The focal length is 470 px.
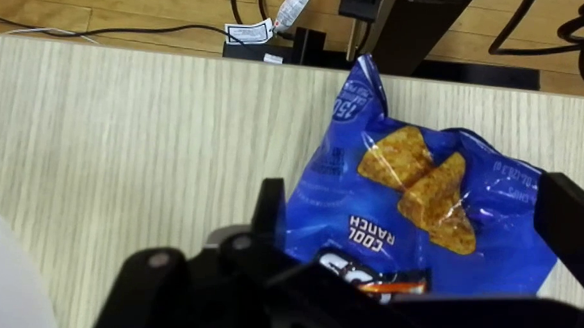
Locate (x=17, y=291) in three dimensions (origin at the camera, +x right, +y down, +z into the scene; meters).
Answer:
(-0.090, 0.042, 0.162)

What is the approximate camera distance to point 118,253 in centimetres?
22.6

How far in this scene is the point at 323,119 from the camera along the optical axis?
23.0 centimetres

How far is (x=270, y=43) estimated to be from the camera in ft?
3.070

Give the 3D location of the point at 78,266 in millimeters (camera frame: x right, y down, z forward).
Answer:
(-98, 47, 226)

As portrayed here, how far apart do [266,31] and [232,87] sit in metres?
0.737

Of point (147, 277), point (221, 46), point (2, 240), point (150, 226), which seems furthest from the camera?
point (221, 46)

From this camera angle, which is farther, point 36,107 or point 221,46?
point 221,46

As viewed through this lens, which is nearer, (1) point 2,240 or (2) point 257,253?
(2) point 257,253

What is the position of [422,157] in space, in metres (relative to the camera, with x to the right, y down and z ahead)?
(0.051, -0.003, 0.180)

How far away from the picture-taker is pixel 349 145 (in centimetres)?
18.7

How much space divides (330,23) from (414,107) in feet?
2.536

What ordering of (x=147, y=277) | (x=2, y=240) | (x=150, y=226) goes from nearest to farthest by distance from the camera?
1. (x=147, y=277)
2. (x=2, y=240)
3. (x=150, y=226)

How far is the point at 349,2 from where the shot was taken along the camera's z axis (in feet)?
0.807

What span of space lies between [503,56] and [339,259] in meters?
0.890

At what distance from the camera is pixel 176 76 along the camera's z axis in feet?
0.764

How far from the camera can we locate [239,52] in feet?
3.056

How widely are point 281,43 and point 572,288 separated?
790mm

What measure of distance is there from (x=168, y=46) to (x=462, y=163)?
89.0 centimetres

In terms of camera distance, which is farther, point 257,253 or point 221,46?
point 221,46

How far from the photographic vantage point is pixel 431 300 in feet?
0.320

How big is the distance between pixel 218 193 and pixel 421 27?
422 millimetres

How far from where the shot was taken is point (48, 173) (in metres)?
0.230
